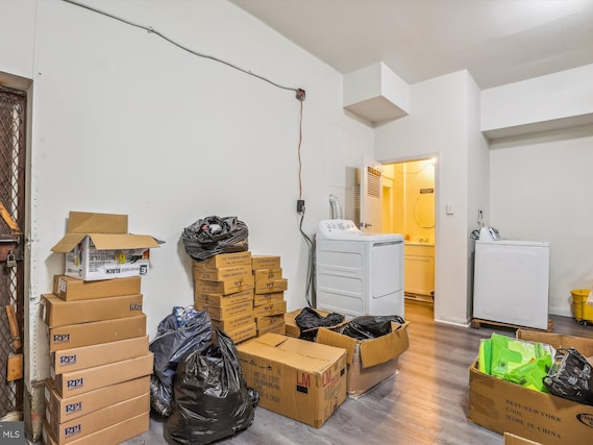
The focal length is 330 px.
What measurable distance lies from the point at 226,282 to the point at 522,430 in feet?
5.49

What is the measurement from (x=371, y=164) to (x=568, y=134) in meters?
2.45

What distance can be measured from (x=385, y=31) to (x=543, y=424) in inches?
117

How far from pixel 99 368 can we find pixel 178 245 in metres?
0.88

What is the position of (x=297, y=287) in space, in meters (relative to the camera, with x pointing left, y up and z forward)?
(-0.01, -0.62, 3.15)

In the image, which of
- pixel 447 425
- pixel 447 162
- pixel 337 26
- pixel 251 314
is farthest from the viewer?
pixel 447 162

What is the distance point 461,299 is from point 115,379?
11.0 ft

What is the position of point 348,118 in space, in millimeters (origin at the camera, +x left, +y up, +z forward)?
(-600, 1208, 3845)

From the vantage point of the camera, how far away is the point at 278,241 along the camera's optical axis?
9.63ft

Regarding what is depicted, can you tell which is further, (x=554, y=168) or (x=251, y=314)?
(x=554, y=168)

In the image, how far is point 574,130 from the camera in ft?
13.2

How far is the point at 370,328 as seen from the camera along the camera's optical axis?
2.26 meters

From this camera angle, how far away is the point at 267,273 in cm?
237

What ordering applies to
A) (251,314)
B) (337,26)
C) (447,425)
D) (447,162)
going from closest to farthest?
(447,425) < (251,314) < (337,26) < (447,162)

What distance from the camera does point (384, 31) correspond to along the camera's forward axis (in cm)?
295

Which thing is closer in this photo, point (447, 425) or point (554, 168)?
point (447, 425)

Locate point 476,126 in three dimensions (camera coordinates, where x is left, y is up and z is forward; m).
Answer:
(-2.09, 1.12, 3.91)

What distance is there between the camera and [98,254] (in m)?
1.54

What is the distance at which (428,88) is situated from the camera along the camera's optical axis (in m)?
3.85

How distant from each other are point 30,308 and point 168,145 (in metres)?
1.18

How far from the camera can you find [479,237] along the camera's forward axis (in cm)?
368

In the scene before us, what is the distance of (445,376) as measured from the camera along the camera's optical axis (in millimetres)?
2306

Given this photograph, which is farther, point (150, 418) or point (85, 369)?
point (150, 418)
